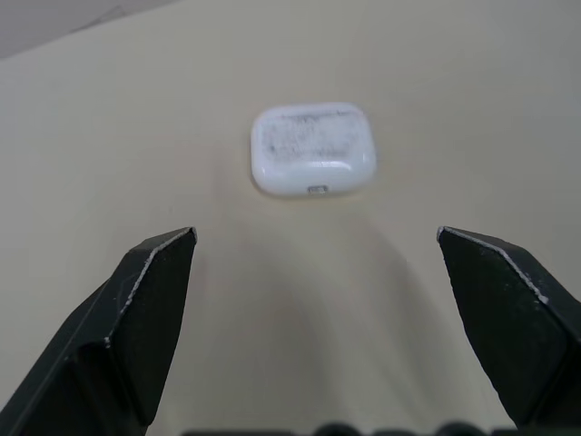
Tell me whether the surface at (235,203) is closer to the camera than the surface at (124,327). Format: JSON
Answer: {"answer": false}
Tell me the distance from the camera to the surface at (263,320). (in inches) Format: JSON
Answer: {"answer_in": 4.3}
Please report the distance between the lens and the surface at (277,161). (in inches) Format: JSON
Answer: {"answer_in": 5.6}
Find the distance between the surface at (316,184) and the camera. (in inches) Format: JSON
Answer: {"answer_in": 5.5}
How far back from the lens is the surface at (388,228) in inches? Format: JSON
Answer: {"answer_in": 5.2}
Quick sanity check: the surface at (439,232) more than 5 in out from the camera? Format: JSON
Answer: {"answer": false}
